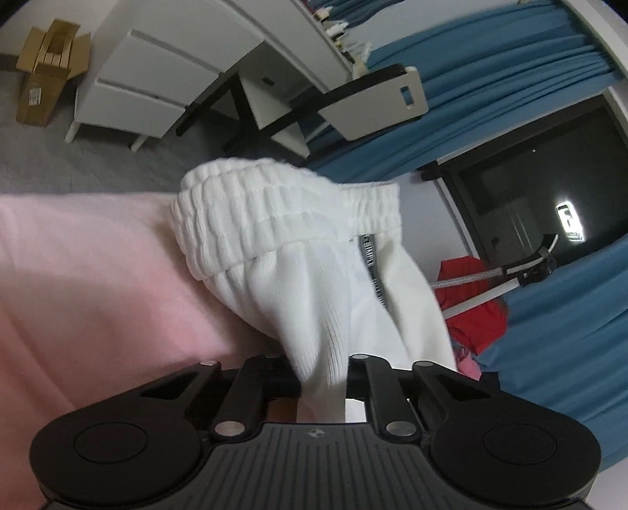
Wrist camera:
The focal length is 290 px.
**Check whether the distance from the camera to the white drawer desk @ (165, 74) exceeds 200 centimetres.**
no

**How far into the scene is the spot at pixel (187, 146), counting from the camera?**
124.9 centimetres

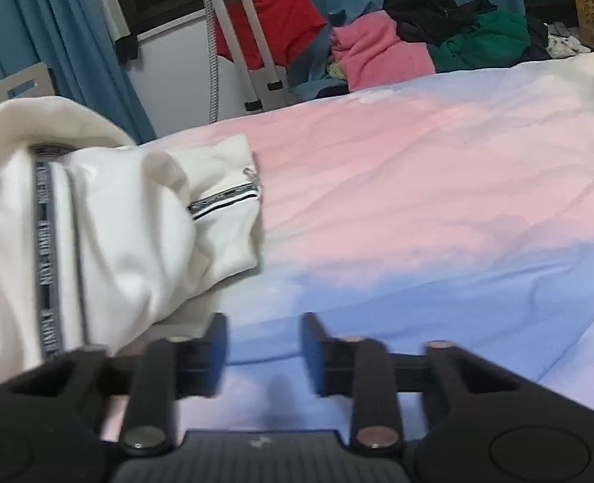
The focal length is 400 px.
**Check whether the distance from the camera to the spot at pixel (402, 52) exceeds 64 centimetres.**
yes

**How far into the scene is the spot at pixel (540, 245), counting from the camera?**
21.1 centimetres

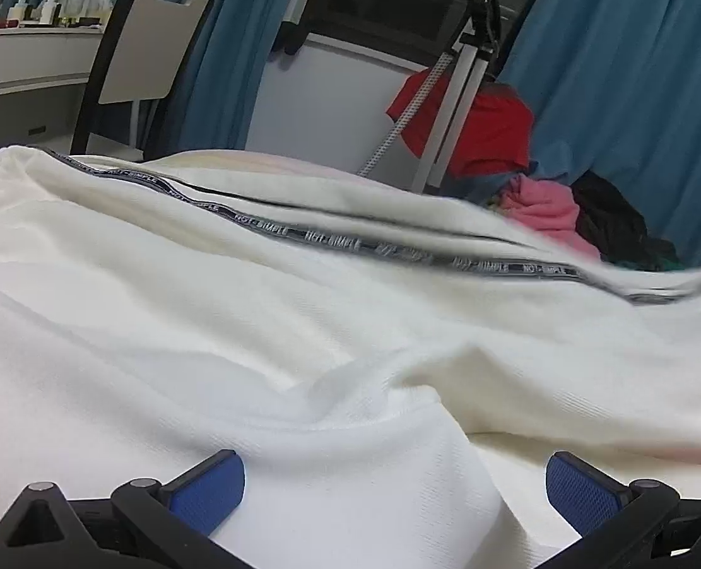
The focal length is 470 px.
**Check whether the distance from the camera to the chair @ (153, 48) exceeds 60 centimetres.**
yes

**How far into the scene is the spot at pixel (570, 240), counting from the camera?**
128.5 centimetres

